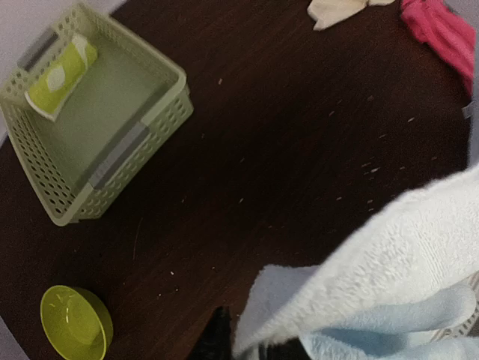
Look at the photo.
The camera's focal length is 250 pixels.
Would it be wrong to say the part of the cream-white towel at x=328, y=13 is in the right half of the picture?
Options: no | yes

no

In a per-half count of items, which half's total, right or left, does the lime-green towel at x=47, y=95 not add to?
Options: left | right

right

